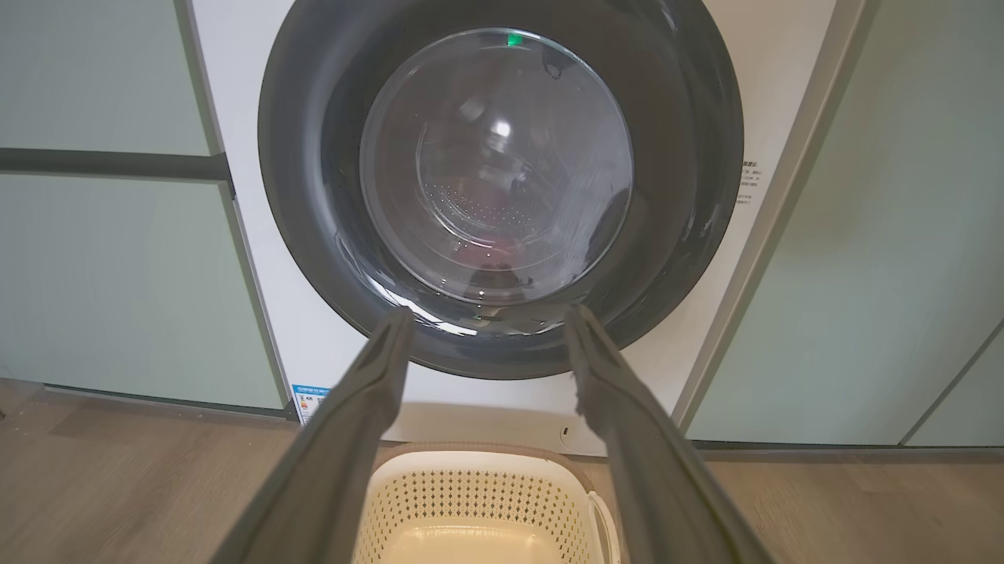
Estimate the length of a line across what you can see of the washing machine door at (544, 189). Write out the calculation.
Actual span ≈ 47.8 cm
Endpoints: (266, 189), (736, 189)
Apparent span = 736 - 266 = 470 px
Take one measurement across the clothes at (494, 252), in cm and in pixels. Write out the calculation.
Actual span ≈ 8.6 cm
Endpoints: (455, 251), (522, 253)
Apparent span = √((522 - 455)² + (253 - 251)²) = 67 px
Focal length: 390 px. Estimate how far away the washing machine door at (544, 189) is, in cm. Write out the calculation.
Distance = focal length × actual span / apparent span = 390 × 47.8 / 470 = 39.7 cm
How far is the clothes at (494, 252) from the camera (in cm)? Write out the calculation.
Distance = focal length × actual span / apparent span = 390 × 8.6 / 67 = 50.1 cm
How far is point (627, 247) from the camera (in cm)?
43.5
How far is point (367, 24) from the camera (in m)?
0.337
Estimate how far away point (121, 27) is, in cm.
35.6
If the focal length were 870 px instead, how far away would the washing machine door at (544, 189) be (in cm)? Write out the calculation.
Distance = focal length × actual span / apparent span = 870 × 47.8 / 470 = 88.5 cm
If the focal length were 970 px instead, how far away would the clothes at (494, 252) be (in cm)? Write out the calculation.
Distance = focal length × actual span / apparent span = 970 × 8.6 / 67 = 124.5 cm
